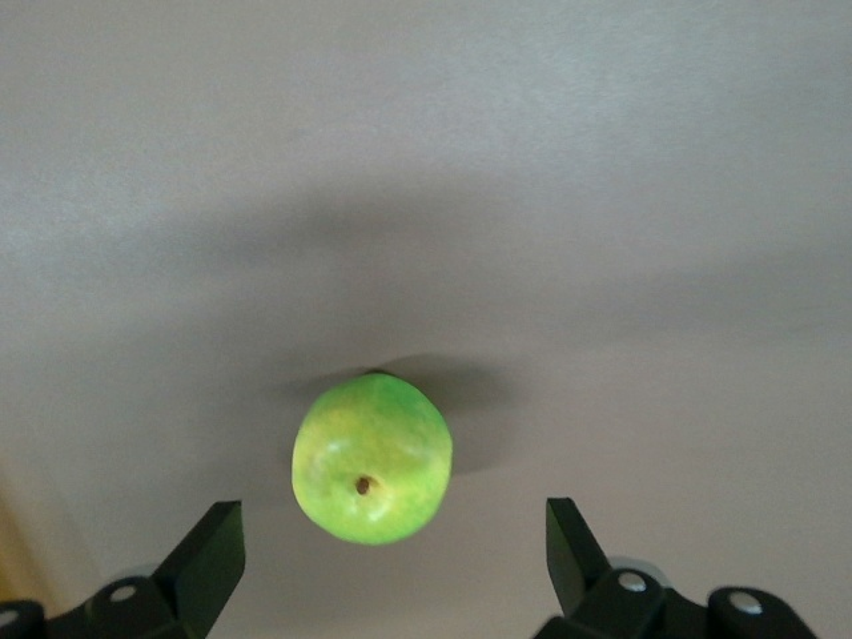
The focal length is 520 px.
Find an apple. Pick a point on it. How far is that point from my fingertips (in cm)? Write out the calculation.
Where the fingertips would meet: pixel (395, 509), depth ≈ 16.4 cm
Apple: pixel (372, 457), depth ≈ 23.3 cm
Ahead = object depth − fingertip depth = 23.3 − 16.4 = 6.9 cm
Right of the fingertips ≈ -1.5 cm
Down from the fingertips ≈ 0.2 cm
Distance = √(ahead² + right² + down²) = √(6.9² + (-1.5)² + 0.2²) = 7.1 cm
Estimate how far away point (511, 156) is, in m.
0.253
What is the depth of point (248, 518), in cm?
32.6
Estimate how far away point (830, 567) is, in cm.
31.8
